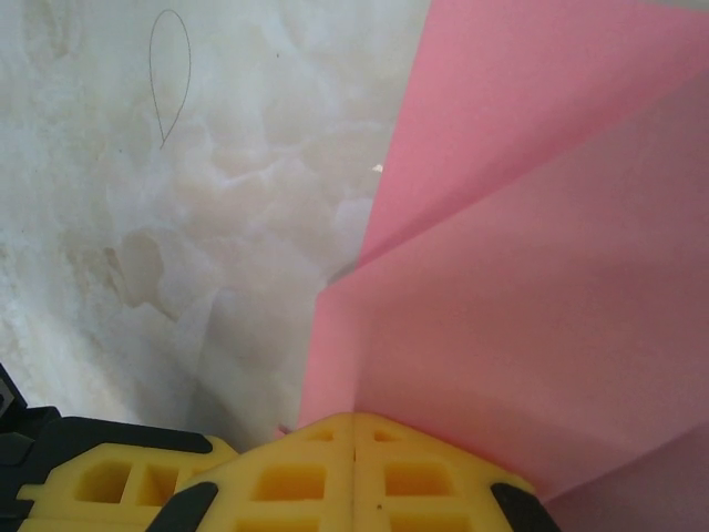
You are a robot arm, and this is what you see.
(1) Judging from the image, how far is the creased pink paper at pixel column 532, row 288 from the marble table at pixel column 167, row 244?
[a] 10cm [b] 19cm [c] 71cm [d] 37cm
Solution: [a] 10cm
(2) Judging from the image, how far is point column 177, row 420 from point column 639, row 483?
[a] 5cm [b] 22cm [c] 13cm [d] 8cm
Solution: [c] 13cm
(3) Judging from the image, how far is point column 58, row 217 from point column 485, row 77?
[a] 17cm [b] 11cm
Solution: [a] 17cm
(4) Judging from the image, how far is point column 526, row 362 from point column 196, row 416?
[a] 19cm [b] 11cm
Solution: [b] 11cm
(5) Which object lies further away from the lens, the creased pink paper at pixel column 532, row 288 or the marble table at pixel column 167, row 244?
[a] the marble table [b] the creased pink paper
Solution: [a] the marble table
(6) Where along the depth axis is point column 639, row 483, counting from the camera?
[a] 3cm [b] 6cm
Solution: [b] 6cm
(7) When you look at this picture and think about how far things are from the camera, which would you say is nearer, point column 256, row 172 or point column 58, row 217?
[a] point column 256, row 172 [b] point column 58, row 217
Solution: [a] point column 256, row 172
(8) Depth estimate for point column 485, row 77, please.
[a] 13cm [b] 6cm [c] 19cm [d] 9cm
Solution: [b] 6cm
